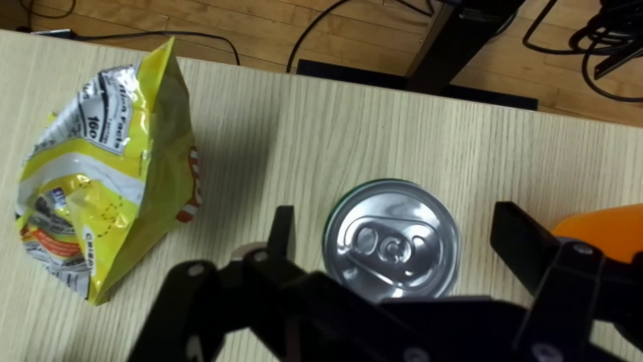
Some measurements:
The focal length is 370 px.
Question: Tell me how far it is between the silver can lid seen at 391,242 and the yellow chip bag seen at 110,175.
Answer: 13.5cm

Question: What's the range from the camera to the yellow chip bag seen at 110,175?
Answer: 17.6cm

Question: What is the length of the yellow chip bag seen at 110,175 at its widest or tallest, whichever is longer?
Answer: 12.2cm

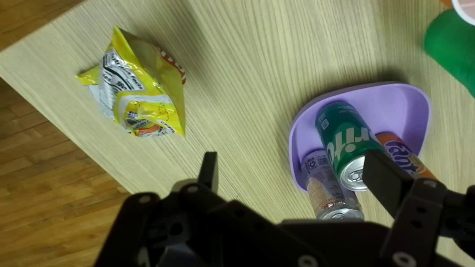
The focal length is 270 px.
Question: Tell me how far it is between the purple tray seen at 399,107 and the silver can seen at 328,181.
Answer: 13.6cm

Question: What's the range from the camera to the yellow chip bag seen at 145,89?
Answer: 24.6cm

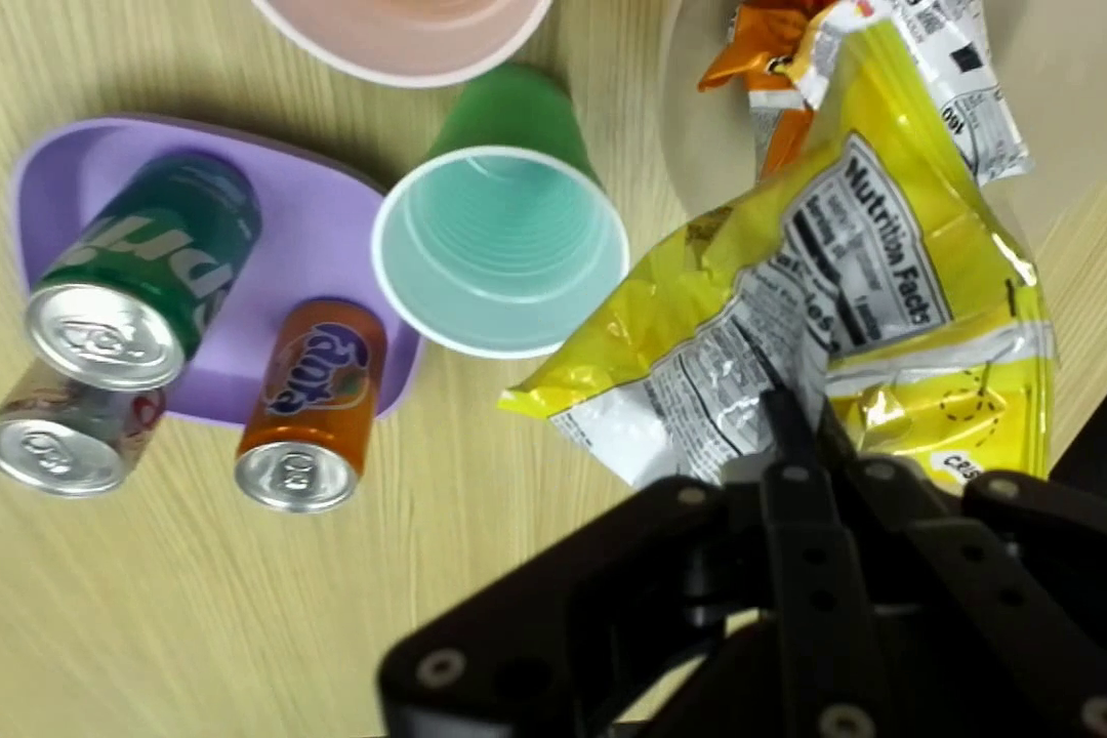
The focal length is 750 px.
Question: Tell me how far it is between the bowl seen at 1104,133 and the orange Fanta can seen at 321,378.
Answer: 38.3cm

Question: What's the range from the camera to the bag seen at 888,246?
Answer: 14.9cm

